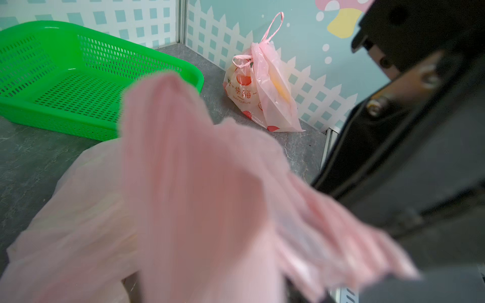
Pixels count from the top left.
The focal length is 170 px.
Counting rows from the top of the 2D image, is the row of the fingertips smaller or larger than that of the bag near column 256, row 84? larger
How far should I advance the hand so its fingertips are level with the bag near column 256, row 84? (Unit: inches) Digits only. 16.9
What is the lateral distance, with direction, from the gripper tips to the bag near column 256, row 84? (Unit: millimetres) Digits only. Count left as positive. -33
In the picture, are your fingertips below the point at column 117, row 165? yes
